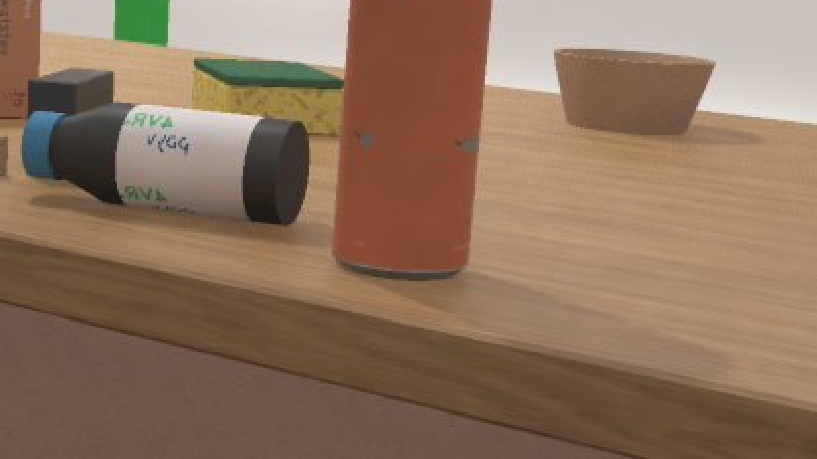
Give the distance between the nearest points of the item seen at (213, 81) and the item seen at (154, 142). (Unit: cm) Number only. 24
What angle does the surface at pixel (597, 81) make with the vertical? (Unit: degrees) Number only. 16
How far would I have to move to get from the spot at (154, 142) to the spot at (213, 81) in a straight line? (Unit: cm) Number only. 33
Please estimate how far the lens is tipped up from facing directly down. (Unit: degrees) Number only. 80
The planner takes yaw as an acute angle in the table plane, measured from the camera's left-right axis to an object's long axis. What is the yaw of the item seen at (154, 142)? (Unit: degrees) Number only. 15
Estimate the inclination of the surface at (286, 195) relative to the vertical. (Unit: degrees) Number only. 0
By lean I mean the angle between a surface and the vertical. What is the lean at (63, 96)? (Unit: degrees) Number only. 0
